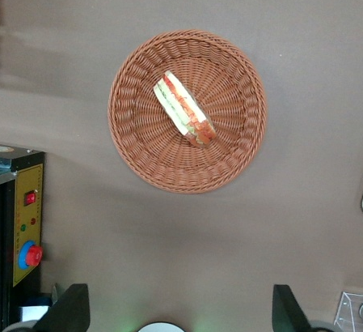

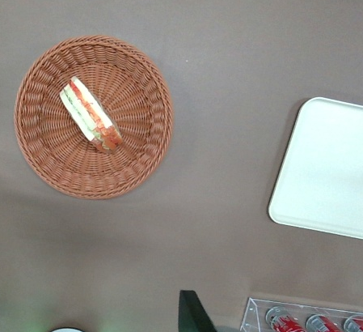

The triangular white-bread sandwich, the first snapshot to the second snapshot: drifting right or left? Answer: Left
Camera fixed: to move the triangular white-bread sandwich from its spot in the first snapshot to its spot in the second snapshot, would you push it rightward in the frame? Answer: No
